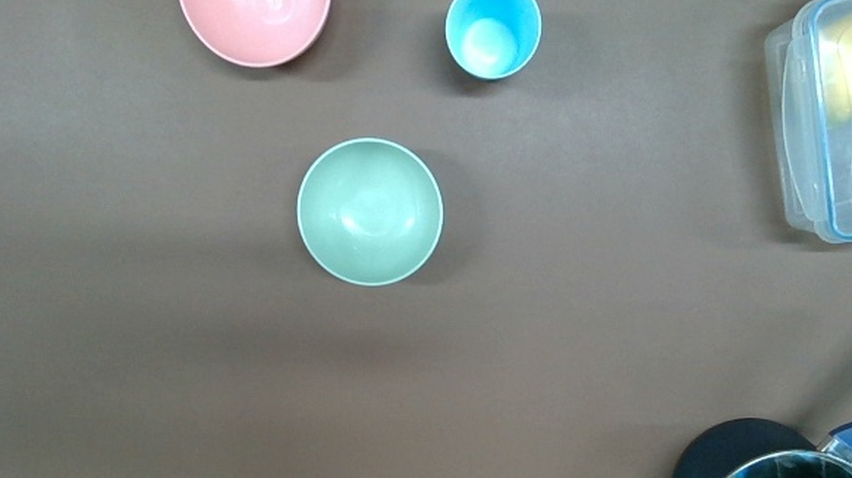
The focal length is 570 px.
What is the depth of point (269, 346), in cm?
61.8
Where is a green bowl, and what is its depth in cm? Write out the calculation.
Pixel: (368, 210)
Opposite edges: (370, 138), (370, 285)
Size in pixels = 285 - 138 = 147 px
Real size ≈ 13.6 cm
Depth = focal length × real size / size in pixels = 570 × 13.6 / 147 = 52.7 cm
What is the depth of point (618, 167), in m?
0.553
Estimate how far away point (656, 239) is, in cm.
56.7
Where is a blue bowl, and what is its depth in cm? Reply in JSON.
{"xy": [493, 19], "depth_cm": 51.8}
